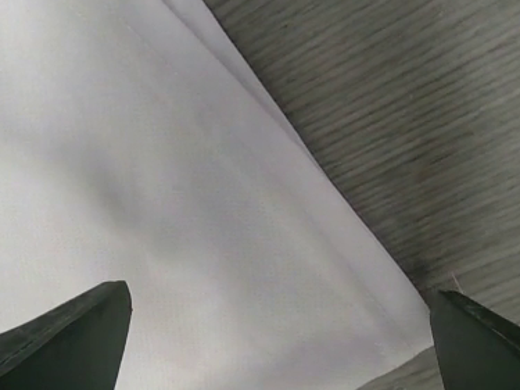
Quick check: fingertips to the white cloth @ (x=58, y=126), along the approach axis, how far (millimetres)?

About 41 mm along the axis.

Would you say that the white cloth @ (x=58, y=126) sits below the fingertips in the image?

No.

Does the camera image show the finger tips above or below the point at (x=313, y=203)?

The finger tips appear below the point at (x=313, y=203) in the camera image.

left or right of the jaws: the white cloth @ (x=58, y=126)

It's left for the white cloth @ (x=58, y=126).

